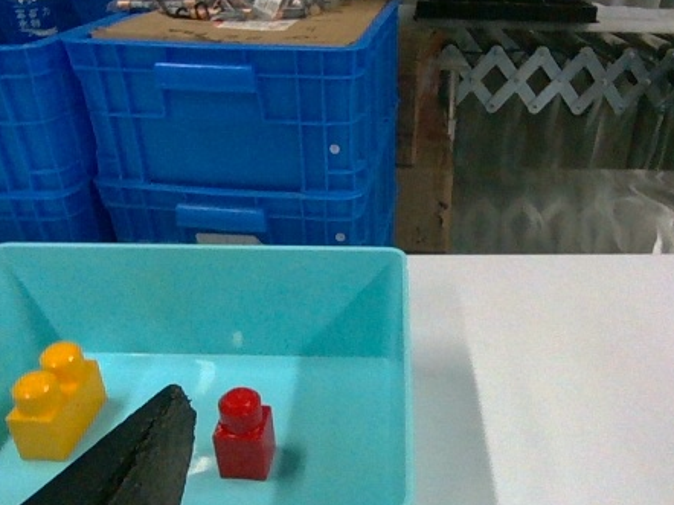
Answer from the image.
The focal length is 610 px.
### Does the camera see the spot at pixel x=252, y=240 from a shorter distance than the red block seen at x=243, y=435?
no

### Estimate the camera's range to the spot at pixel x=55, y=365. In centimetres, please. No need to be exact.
Maybe 42 centimetres.

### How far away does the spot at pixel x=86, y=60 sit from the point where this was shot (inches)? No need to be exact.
Somewhere near 26 inches.

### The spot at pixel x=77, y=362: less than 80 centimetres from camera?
yes

